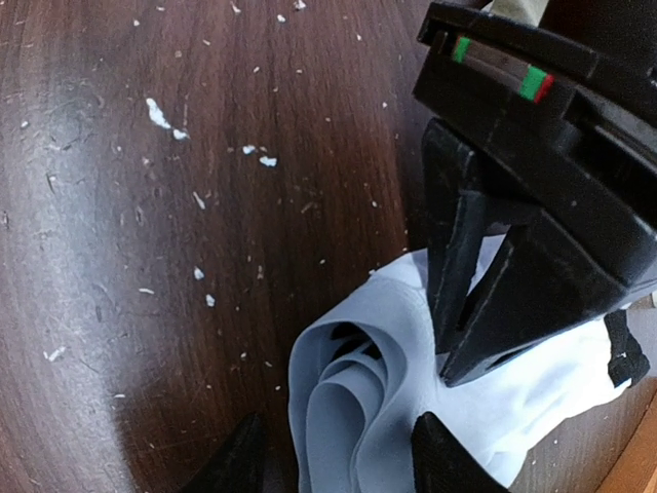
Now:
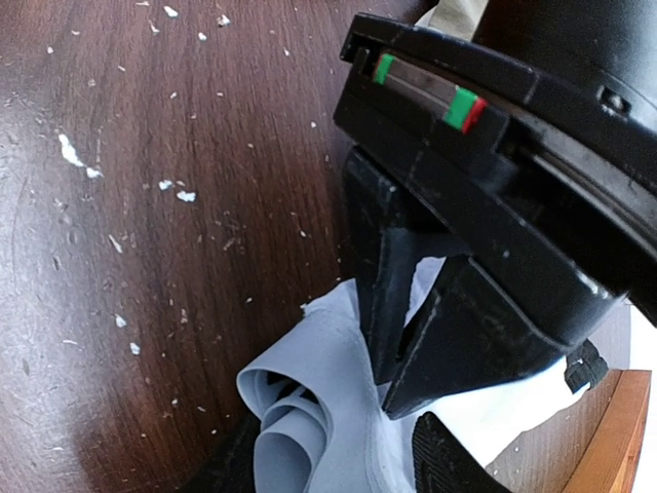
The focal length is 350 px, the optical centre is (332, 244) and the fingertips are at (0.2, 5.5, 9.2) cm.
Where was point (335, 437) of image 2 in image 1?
[392, 396]
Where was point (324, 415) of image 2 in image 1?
[386, 370]
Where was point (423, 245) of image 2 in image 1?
[494, 209]
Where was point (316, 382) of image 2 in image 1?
[385, 338]
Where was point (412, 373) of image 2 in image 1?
[477, 330]
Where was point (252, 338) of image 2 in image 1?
[322, 298]
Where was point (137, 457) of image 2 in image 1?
[199, 409]
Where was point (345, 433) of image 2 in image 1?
[402, 394]
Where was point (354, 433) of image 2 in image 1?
[410, 396]
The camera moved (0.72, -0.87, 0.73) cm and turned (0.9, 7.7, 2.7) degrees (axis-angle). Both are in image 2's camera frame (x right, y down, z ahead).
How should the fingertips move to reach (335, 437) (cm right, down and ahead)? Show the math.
Match in image 1: (392, 396)
Lens distortion: too large to triangulate
Depth: about 8.4 cm
Right of the camera: about 0.1 cm
Down from the camera: about 5.2 cm
From the fingertips = (right, down, depth) - fingertips = (0.1, 5.2, 8.4) - (0.2, 5.5, 9.2) = (-0.1, -0.3, -0.8) cm
Between the fingers? yes
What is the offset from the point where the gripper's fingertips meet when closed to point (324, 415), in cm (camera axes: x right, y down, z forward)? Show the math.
Match in image 1: (386, 370)
Lens distortion: too large to triangulate
Depth: about 8.5 cm
Right of the camera: about -0.2 cm
Down from the camera: about 4.5 cm
From the fingertips = (right, down, depth) - fingertips = (-0.2, 4.5, 8.5) - (0.2, 5.5, 9.2) = (-0.4, -1.0, -0.7) cm
Between the fingers? maybe
